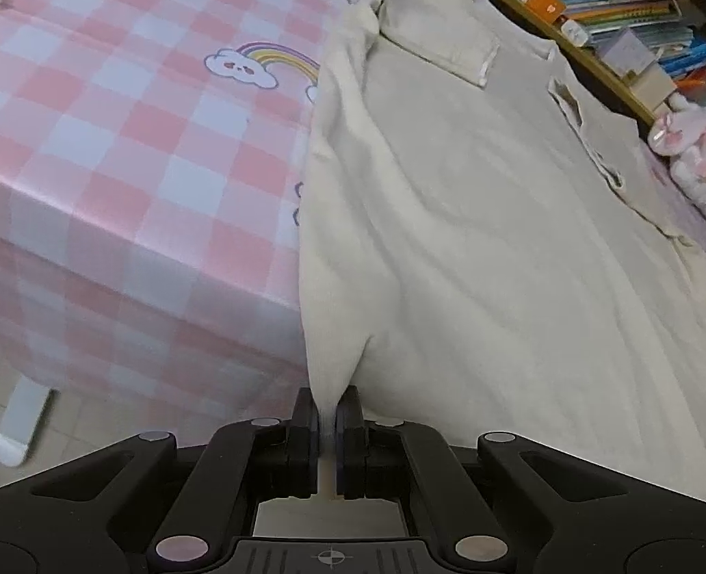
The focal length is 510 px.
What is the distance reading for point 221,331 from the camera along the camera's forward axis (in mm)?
203

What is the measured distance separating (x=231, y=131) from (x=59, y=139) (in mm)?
80

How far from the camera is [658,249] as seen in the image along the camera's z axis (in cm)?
45.2

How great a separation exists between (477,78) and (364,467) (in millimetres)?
383

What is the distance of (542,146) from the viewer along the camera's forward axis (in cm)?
40.3

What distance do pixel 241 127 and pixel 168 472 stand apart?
0.18 metres

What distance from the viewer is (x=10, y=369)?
2.467ft

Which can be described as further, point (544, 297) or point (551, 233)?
point (551, 233)

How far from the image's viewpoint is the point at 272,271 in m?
0.20

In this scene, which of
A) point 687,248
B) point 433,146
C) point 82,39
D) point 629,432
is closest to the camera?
point 82,39

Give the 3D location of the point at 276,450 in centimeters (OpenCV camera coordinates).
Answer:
(-1.6, 3.4, 10.2)

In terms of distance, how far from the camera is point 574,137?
1.580 ft

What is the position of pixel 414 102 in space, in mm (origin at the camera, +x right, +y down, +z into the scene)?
(42, -123, 325)

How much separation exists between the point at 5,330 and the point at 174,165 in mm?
147

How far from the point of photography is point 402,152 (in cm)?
28.2

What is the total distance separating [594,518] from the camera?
6.4 centimetres

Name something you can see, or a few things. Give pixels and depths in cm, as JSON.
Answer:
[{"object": "pink plush toy", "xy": [702, 153], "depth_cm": 66.5}, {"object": "pink checked cloth", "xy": [72, 133], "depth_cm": 17.7}, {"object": "cream shirt", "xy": [476, 228], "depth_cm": 27.6}]

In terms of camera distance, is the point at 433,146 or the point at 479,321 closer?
the point at 479,321
